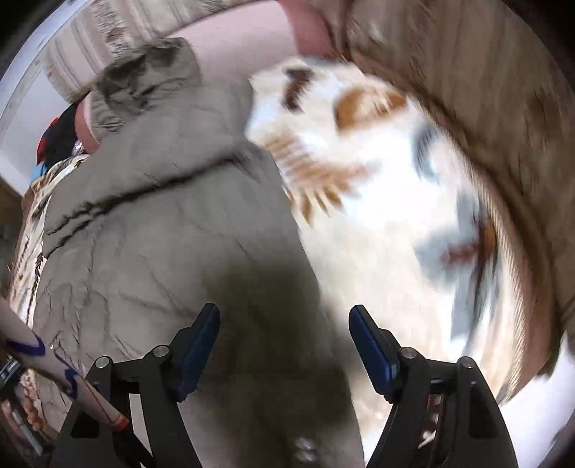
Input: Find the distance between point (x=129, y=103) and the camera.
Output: 33.7 cm
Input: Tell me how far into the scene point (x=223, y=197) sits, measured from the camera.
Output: 19.0 cm
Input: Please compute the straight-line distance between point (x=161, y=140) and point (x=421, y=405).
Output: 31.0 cm
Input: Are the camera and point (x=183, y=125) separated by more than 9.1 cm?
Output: yep
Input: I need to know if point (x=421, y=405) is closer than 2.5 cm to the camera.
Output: nope
